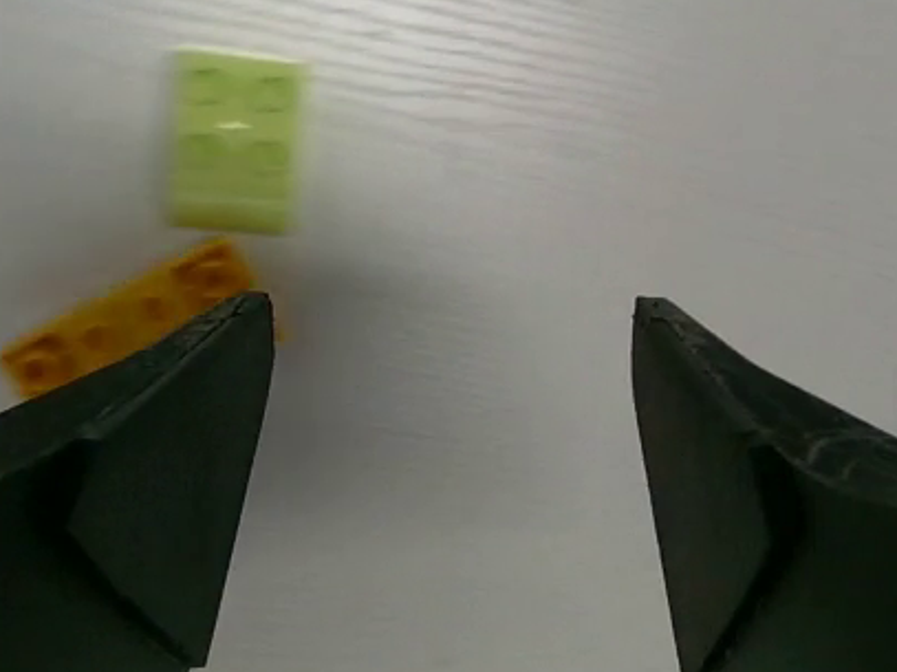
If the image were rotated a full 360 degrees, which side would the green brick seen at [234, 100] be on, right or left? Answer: left
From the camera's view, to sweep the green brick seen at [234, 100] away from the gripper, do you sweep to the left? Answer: yes
